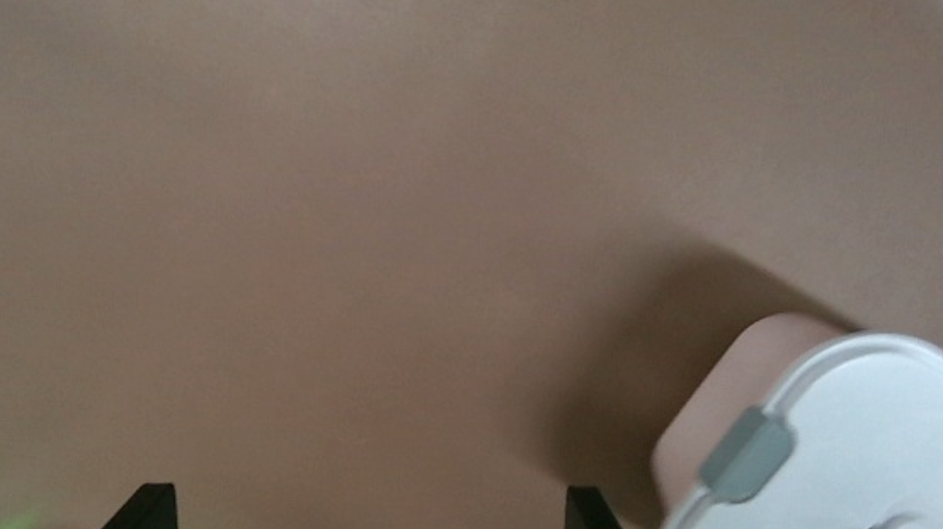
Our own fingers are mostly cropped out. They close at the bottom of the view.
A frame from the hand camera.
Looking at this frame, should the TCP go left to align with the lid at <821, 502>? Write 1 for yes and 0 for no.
0
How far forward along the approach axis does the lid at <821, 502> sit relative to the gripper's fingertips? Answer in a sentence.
The approach-axis offset between the TCP and the lid at <821, 502> is 10.2 in.
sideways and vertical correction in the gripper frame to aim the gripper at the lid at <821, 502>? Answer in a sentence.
To line the gripper up with the lid at <821, 502> in its own frame, it should move 11.0 in right and 4.5 in down.
